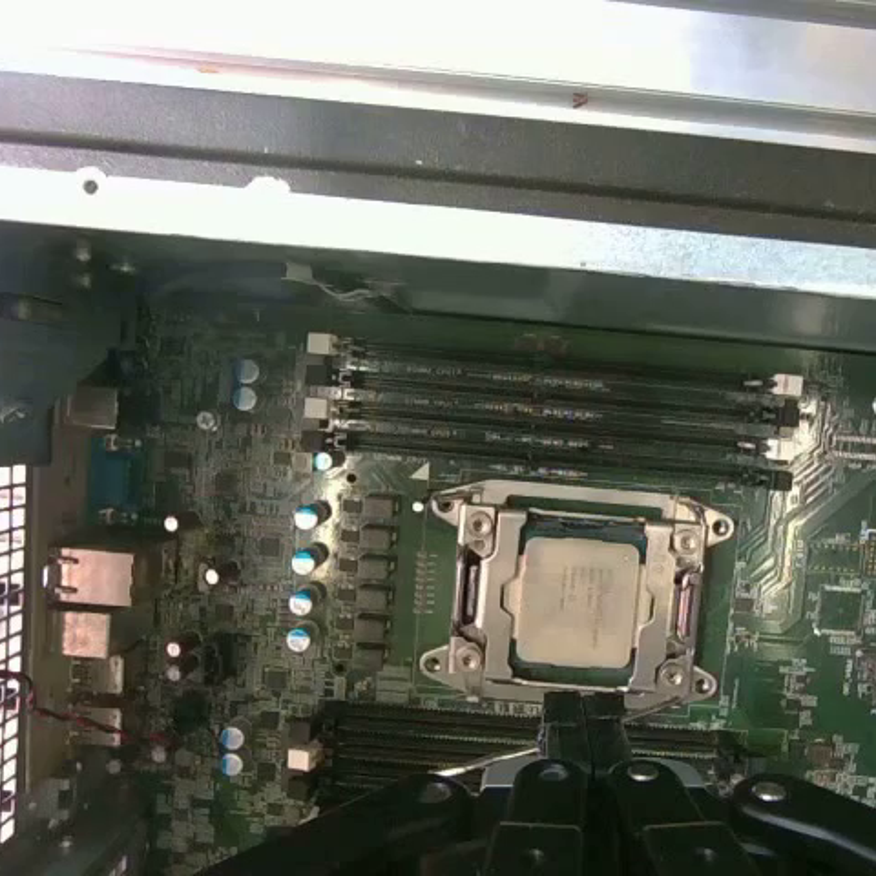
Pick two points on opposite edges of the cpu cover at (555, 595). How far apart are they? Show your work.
Actual size ~ 8.3 cm
Edges: (455, 586), (700, 609)
Size in pixels = sqrt((700 - 455)**2 + (609 - 586)**2) = 246 px
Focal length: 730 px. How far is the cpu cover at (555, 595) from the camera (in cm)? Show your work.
Depth = focal length * actual size / size in pixels = 730 * 8.3 / 246 = 24.6 cm
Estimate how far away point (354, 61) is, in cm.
26.2
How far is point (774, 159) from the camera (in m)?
0.092
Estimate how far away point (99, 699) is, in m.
0.233
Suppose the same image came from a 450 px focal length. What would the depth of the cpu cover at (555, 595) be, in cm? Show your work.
Depth = focal length * actual size / size in pixels = 450 * 8.3 / 246 = 15.2 cm
